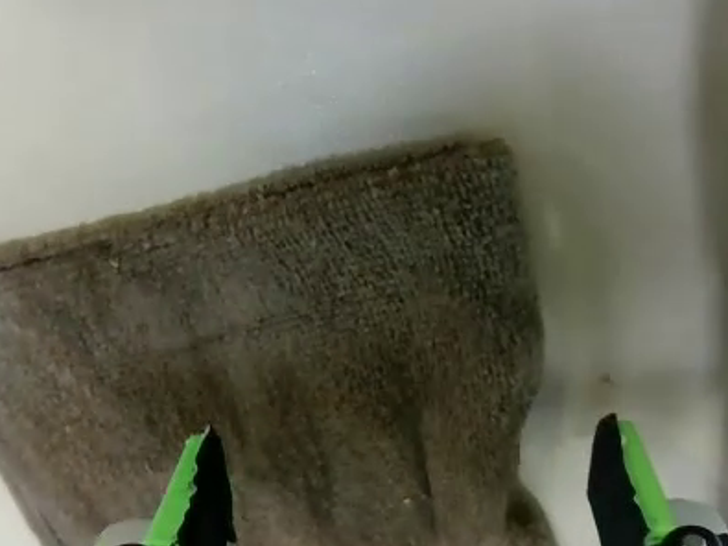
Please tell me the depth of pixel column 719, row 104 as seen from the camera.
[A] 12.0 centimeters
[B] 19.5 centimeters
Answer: A
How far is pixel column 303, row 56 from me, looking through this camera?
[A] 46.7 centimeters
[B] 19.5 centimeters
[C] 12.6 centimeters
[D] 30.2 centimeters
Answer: C
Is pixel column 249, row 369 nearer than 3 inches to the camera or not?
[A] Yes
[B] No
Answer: B
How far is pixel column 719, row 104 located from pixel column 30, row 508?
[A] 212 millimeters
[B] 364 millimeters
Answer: A
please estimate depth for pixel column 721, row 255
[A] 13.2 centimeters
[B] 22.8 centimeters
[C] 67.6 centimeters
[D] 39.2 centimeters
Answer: A
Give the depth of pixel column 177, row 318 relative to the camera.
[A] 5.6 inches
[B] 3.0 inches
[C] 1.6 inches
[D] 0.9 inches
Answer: A
